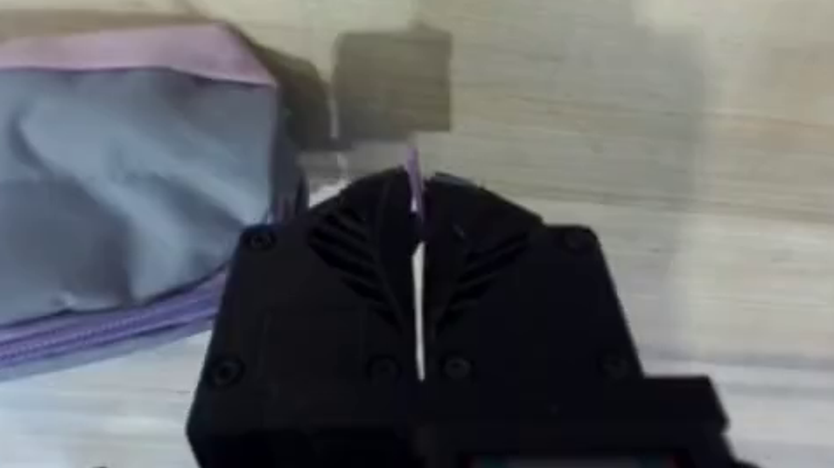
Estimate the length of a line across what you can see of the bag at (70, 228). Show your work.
Actual size ≈ 9.6 cm
Edges: (54, 38), (82, 360)
Apparent size = sqrt((82 - 54)^2 + (360 - 38)^2) = 323 px
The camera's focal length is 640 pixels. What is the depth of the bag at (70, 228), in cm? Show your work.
Depth = focal length * actual size / apparent size = 640 * 9.6 / 323 = 19.0 cm
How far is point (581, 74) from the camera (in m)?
0.223
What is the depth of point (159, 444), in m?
0.338
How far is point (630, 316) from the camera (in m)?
0.288
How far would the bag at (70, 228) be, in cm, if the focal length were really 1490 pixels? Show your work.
Depth = focal length * actual size / apparent size = 1490 * 9.6 / 323 = 44.3 cm
